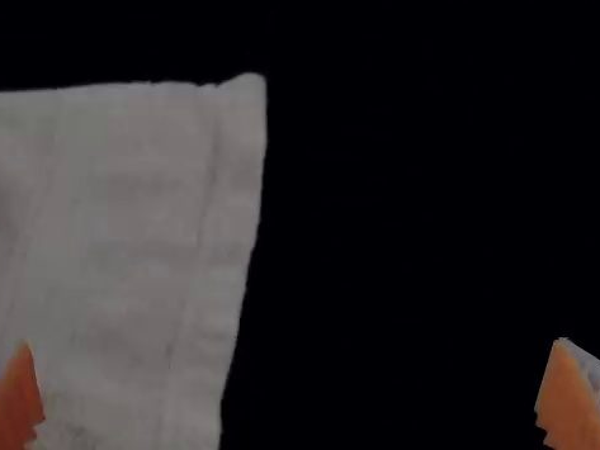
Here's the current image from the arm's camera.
1. What is the depth value of the towel located at 107,264? Round it. Write numbers in words.
twenty-three centimetres
2. What's the range from the camera to point 140,241? Round it. Write numbers in words.
twenty-four centimetres
3. Order point 45,283 and point 36,119 by distance to the camera: which is closest?
point 45,283
4. Find the real distance, not the image one, between the towel located at 107,264 and point 70,115. Round it. Write numbers in words.
seven centimetres
5. Roughly how far is point 36,119 from point 45,283 in the actual scene? Round it. Write numbers in words.
eight centimetres
